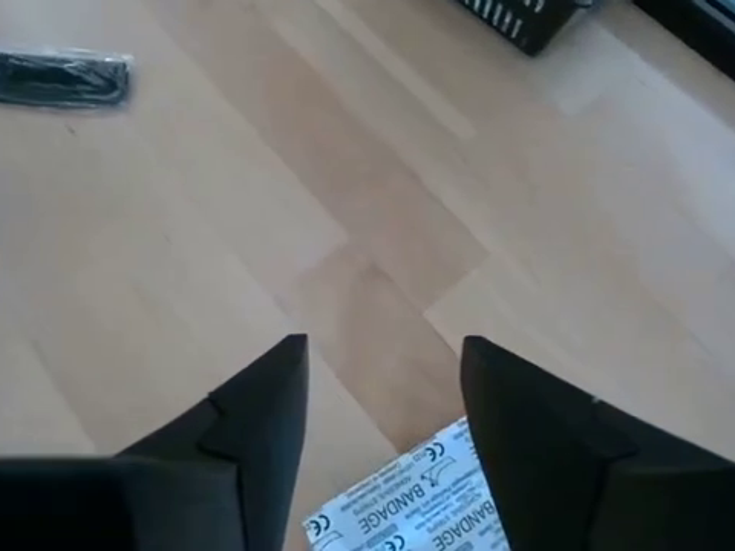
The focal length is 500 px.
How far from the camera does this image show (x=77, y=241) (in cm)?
22.1

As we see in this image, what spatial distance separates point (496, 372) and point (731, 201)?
25.1cm

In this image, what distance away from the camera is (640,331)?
0.236m

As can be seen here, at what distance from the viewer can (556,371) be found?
225 mm

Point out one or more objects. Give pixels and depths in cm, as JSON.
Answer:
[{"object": "white bandage sachet", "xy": [409, 498], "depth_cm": 19.8}]

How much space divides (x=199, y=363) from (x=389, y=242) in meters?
0.102

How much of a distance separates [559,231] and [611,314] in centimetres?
4.6

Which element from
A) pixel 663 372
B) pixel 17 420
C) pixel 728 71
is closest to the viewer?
pixel 17 420

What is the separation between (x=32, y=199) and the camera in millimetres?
225

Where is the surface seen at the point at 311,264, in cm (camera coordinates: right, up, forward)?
(-2.6, 0.5, 23.0)

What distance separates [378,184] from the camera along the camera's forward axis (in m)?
0.249

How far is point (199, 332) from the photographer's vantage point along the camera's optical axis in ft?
0.698

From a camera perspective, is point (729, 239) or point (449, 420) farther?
point (729, 239)

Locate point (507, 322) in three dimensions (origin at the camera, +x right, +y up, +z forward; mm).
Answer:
(63, -21, 230)

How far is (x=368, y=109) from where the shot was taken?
264 millimetres

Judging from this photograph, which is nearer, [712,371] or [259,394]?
[259,394]

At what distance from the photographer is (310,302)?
223mm

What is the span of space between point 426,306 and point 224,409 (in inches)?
6.52
